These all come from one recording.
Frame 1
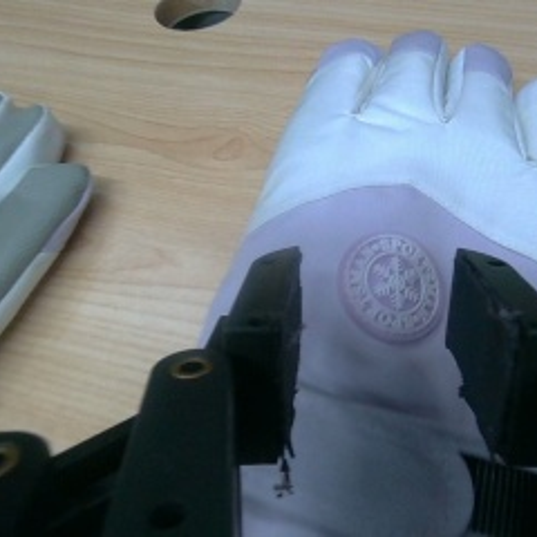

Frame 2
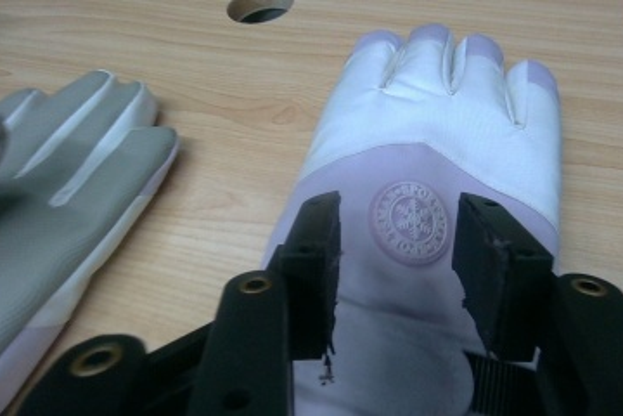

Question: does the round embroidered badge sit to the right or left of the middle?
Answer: right

